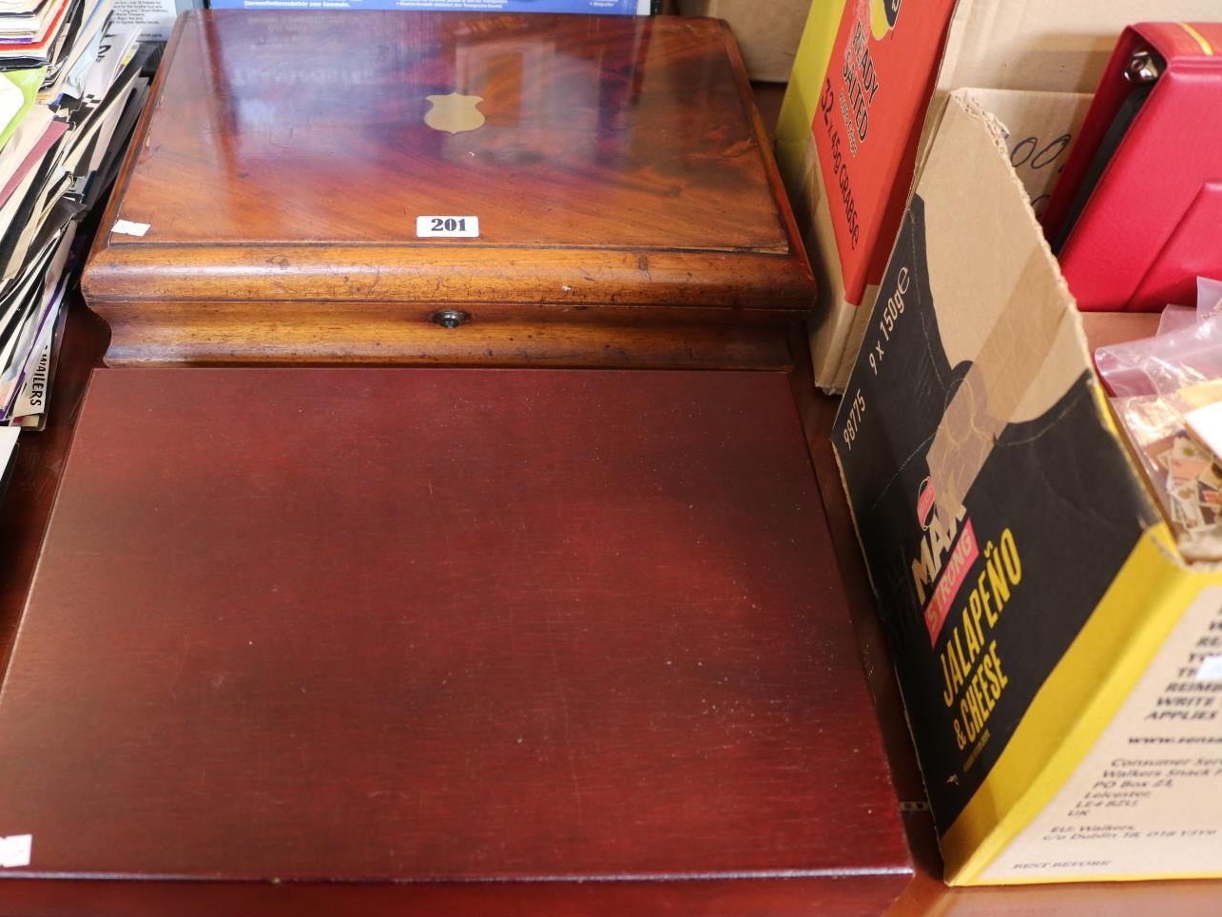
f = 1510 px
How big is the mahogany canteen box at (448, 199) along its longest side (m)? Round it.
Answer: Probably 0.41m.
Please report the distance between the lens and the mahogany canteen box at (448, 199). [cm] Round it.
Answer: Close to 91cm.
